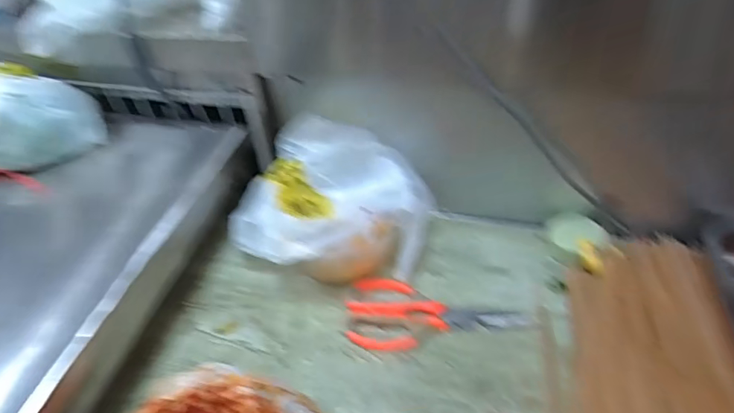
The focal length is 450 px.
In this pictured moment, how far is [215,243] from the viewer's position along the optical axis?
0.587 m

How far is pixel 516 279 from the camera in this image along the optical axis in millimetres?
554

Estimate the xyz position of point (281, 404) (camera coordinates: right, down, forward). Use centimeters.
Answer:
(-7.3, 16.7, 37.9)

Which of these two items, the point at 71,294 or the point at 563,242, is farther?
the point at 563,242

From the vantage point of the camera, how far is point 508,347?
48.5cm

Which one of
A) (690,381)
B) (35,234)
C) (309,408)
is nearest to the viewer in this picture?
(309,408)

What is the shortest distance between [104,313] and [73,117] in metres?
0.293

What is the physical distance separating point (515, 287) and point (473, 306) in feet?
0.188

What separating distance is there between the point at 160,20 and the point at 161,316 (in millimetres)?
366

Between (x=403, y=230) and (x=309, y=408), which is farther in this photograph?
(x=403, y=230)

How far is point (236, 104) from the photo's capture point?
1.944 feet

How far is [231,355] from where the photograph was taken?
48.9 cm

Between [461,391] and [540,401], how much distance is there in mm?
72

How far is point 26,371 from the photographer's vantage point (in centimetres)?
37.5

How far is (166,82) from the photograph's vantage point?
57.8cm

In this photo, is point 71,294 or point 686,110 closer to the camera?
point 71,294

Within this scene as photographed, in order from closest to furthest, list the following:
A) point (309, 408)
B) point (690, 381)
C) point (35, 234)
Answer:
1. point (309, 408)
2. point (690, 381)
3. point (35, 234)

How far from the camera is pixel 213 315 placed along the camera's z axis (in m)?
0.524

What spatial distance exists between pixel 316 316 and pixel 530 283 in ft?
0.830

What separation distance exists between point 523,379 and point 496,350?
38mm

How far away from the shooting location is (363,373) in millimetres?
469

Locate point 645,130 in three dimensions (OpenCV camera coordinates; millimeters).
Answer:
(325, -89, 558)

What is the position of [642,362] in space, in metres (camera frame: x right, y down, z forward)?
(0.269, 0.153, 0.467)
